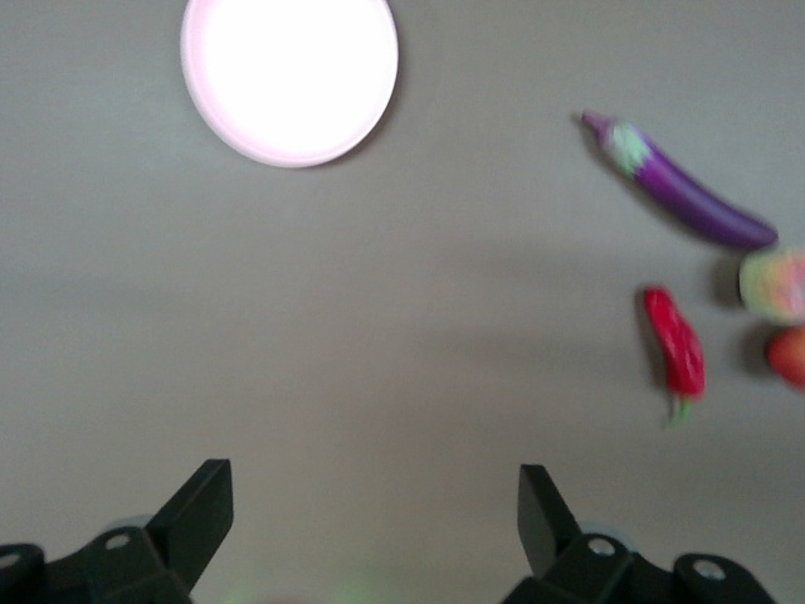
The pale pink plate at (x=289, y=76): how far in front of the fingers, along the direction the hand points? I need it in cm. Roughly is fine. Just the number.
33
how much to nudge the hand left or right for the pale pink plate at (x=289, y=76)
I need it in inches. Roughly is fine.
left 4
